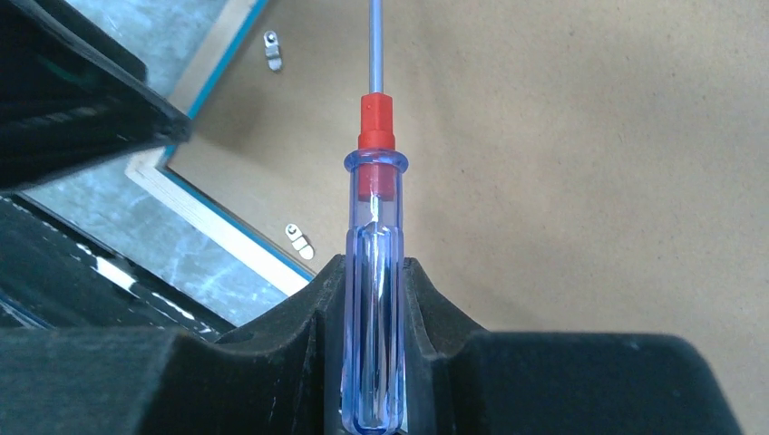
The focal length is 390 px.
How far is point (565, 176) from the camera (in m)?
0.228
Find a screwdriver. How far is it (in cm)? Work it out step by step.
Position in the image: (374, 163)
Endpoints: (350, 217), (402, 218)
Size in the image = sqrt((402 - 350)^2 + (218 - 217)^2) = 52 px
Actual size ≈ 1.8 cm
Distance = focal length * actual size / size in the image = 390 * 1.8 / 52 = 13.5 cm
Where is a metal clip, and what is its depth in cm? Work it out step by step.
Position in the image: (270, 36)
Endpoints: (269, 31), (276, 72)
Size in the image = sqrt((276 - 269)^2 + (72 - 31)^2) = 42 px
Actual size ≈ 2.6 cm
Distance = focal length * actual size / size in the image = 390 * 2.6 / 42 = 24.1 cm
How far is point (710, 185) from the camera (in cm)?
22.1
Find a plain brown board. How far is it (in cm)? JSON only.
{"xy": [583, 106], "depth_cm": 22.4}
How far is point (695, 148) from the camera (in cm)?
22.0
